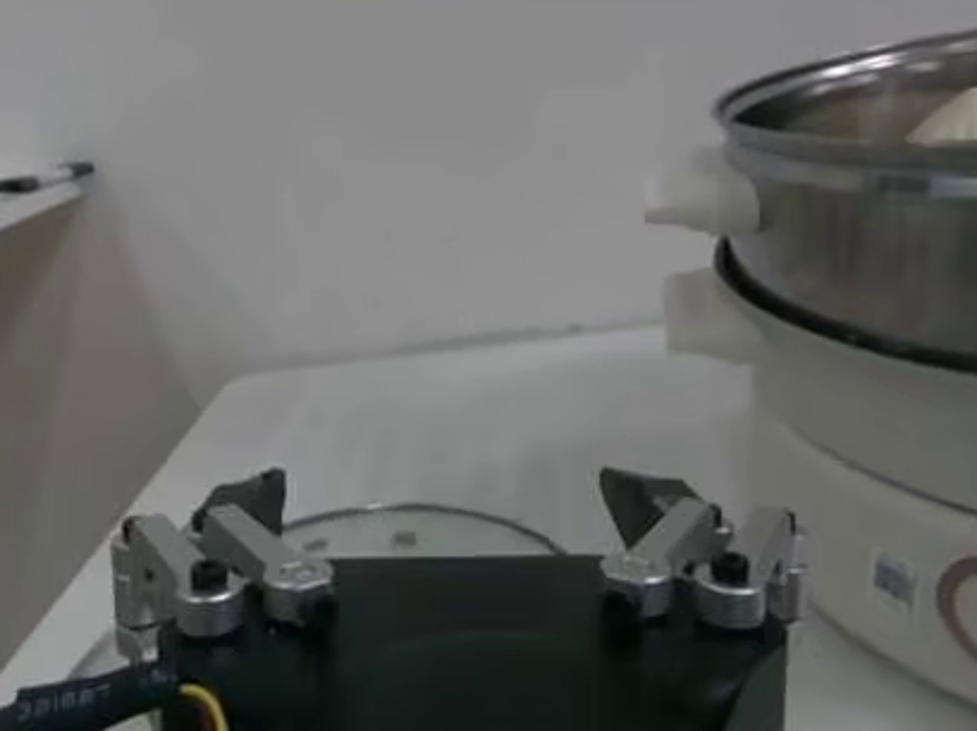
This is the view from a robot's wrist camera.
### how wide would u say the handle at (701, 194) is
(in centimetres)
4.5

